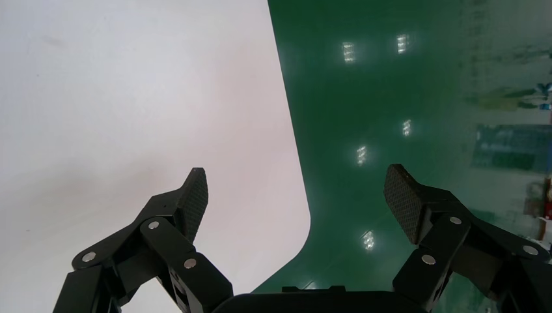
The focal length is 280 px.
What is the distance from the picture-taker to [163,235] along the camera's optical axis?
0.094 metres

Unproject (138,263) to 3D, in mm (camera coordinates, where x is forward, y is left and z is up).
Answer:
(96, 47, -35)

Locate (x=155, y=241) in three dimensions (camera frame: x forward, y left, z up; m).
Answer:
(0.091, 0.039, -0.026)

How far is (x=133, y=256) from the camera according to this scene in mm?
94

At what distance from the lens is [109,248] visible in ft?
0.294

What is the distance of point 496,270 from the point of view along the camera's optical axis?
9.2 cm

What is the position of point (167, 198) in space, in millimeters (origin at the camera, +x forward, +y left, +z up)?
(117, 46, -16)

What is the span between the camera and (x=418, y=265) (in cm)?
7.8

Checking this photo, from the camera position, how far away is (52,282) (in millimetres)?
218

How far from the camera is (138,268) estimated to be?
0.317 ft

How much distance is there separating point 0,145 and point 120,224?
0.330 feet

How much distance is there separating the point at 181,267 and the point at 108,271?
25mm

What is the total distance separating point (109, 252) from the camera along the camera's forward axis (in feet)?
0.288

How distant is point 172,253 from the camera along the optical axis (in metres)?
0.086
